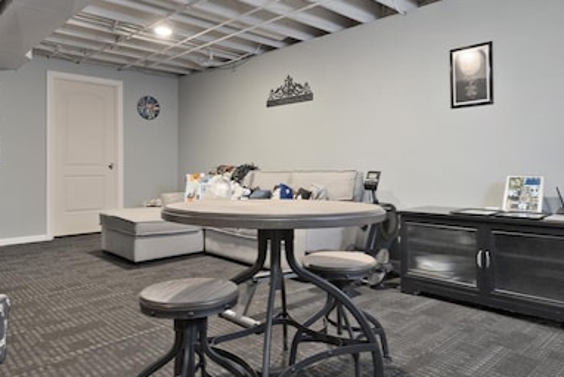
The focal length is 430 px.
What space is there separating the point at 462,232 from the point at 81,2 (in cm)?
328

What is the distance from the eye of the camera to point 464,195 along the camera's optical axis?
375 cm

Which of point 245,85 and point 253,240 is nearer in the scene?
point 253,240

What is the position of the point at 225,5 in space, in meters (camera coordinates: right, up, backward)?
(-0.55, 1.79, -4.12)

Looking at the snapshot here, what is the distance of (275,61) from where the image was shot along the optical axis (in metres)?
5.58

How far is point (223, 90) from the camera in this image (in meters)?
6.45

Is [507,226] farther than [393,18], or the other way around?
[393,18]

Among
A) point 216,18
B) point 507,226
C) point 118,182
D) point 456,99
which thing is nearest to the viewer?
point 507,226

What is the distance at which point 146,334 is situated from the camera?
268 centimetres

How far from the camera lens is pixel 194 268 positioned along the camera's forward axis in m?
4.33

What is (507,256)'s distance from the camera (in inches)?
116

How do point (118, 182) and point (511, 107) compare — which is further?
point (118, 182)

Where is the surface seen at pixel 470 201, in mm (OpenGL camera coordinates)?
(1620, -107, -3702)

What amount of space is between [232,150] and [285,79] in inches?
56.6

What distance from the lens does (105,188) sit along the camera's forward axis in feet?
22.0

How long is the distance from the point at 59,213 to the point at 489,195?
5.56 m

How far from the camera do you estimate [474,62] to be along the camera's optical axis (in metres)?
3.62

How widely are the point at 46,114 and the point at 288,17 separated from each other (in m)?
3.78

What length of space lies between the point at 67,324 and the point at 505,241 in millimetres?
2953

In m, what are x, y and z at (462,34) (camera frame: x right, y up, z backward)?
(1.59, 1.35, -3.70)

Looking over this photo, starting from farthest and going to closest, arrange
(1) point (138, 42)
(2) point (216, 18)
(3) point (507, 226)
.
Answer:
(1) point (138, 42)
(2) point (216, 18)
(3) point (507, 226)

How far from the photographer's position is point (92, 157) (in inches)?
257

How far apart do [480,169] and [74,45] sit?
4.86 metres
